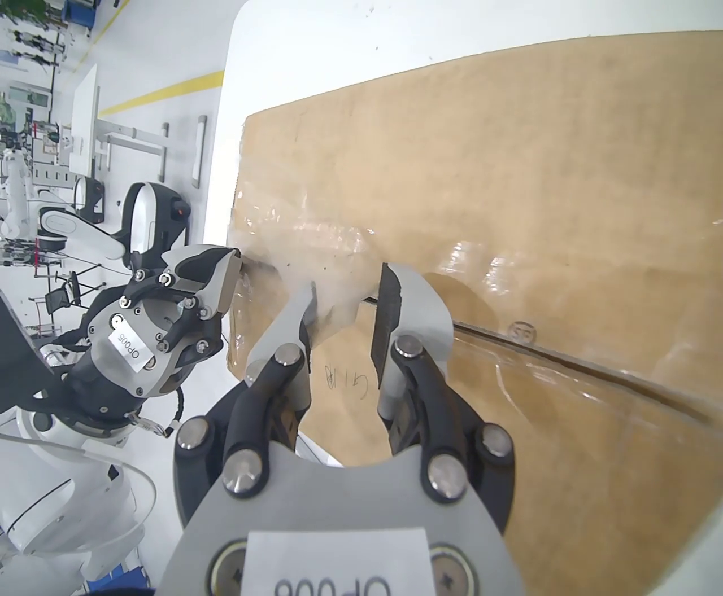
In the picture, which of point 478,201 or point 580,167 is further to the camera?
point 478,201

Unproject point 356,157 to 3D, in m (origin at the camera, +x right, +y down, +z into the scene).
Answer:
(0.003, -0.075, 0.151)

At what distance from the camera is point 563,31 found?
0.204m

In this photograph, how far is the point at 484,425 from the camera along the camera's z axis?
0.069 m

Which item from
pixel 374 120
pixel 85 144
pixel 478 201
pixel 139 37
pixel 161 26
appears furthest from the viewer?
pixel 139 37

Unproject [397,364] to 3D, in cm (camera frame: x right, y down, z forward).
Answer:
(1.4, 2.2, 8.2)

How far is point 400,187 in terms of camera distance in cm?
13.4

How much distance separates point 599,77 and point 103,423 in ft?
1.067

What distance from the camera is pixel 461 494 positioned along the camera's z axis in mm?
53

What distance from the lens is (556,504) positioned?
9.8 cm

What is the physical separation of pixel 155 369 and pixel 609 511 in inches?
9.73

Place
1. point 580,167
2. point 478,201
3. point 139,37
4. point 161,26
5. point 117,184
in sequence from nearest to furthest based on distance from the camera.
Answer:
point 580,167, point 478,201, point 161,26, point 139,37, point 117,184

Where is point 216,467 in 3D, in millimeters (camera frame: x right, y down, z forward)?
(-32, 42, 63)

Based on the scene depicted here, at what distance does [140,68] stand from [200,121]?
1.674 meters

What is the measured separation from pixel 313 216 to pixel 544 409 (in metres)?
0.153

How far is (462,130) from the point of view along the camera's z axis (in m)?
0.115

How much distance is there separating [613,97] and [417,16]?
31.1cm

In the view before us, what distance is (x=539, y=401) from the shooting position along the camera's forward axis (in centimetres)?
10.3

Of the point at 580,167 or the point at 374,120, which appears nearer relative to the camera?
the point at 580,167

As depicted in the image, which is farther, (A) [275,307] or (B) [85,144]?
(B) [85,144]

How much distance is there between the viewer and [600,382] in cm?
8.9

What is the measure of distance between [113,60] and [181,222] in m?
3.169

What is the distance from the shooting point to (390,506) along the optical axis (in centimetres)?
5.3
